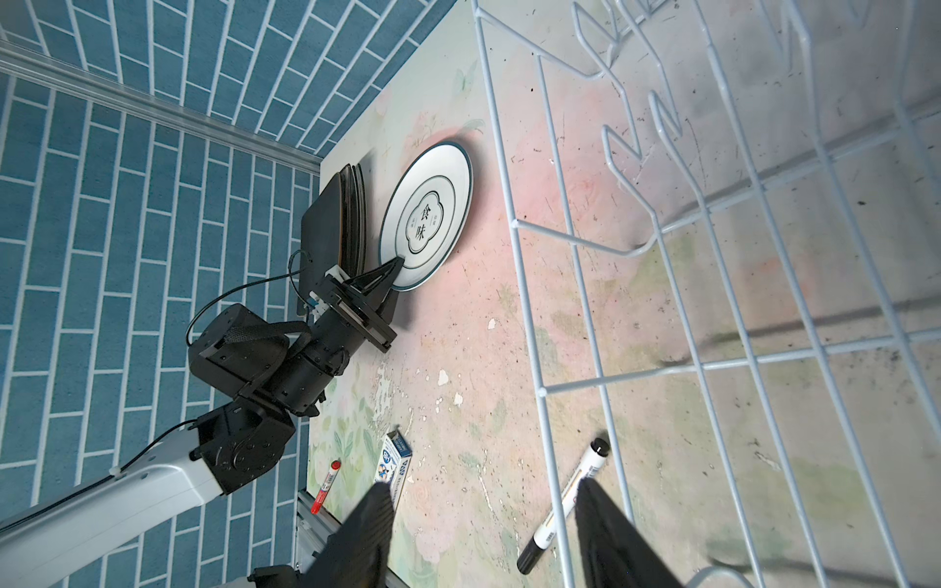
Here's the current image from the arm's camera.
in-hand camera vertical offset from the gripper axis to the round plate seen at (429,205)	0.7cm up.
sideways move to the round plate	5.7cm left.
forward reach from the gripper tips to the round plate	36.8cm.
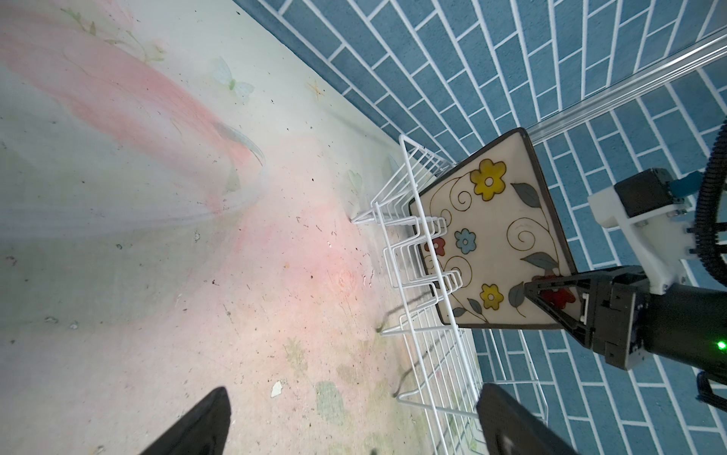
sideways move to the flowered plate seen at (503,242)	20.1cm right.
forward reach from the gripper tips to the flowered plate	23.8cm.
